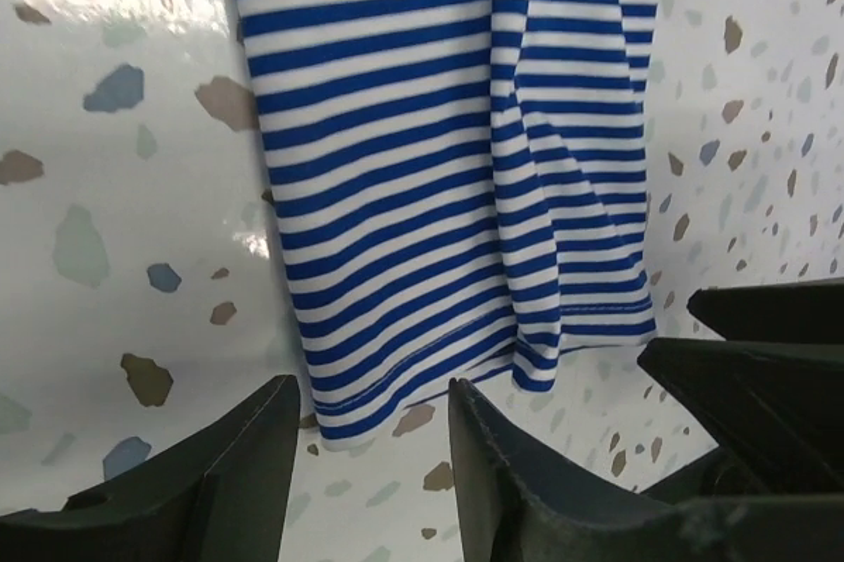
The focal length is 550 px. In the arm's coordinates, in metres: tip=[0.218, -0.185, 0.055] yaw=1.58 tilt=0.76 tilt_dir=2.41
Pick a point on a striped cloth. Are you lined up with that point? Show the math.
Striped cloth: pixel (451, 100)
Spot straight below the gripper: (318, 346)
Gap right in the image ≈ 0.051 m
Gap up in the image ≈ 0.075 m
Image right, in the arm's axes = (cos(yaw), sin(yaw)) = (cos(1.58), sin(1.58)) = (-0.009, 1.000)
Image up, in the arm's axes = (-sin(yaw), cos(yaw)) = (-1.000, -0.009)
Move = gap right × image right + gap up × image up = 0.051 × (-0.009, 1.000) + 0.075 × (-1.000, -0.009) = (-0.075, 0.050) m
Target = tip + move = (0.218, -0.185) + (-0.075, 0.050) = (0.143, -0.135) m
Distance to move = √((-0.075)² + 0.050²) = 0.090 m
Lined up (within 0.02 m)? 0.090 ≥ 0.02, so no
